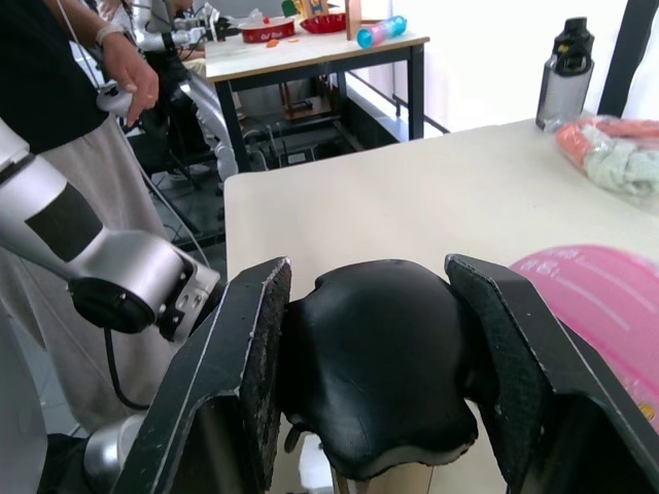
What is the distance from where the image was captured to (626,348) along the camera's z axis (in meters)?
0.241

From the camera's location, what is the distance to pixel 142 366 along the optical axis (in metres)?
0.871

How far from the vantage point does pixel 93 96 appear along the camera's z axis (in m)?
0.754

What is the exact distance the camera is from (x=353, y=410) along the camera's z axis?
6.7cm

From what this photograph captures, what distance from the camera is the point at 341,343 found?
0.073 meters

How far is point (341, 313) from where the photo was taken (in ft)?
0.253

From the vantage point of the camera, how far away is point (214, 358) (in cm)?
6.2

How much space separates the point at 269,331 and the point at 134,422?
50.7cm

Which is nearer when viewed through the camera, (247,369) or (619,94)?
(247,369)

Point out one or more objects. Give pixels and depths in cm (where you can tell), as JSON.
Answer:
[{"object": "black handle", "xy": [376, 361], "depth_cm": 7.0}, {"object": "person", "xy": [62, 112]}]

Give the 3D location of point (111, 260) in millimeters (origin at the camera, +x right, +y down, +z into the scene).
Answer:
(-175, 15, 322)

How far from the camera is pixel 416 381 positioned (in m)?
0.068

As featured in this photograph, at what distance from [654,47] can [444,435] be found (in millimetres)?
1139

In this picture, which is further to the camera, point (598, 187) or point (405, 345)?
point (598, 187)

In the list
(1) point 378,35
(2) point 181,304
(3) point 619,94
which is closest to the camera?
(2) point 181,304

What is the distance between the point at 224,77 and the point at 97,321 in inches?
52.40

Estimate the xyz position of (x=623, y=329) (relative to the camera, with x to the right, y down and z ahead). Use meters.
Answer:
(0.184, 0.055, 0.246)
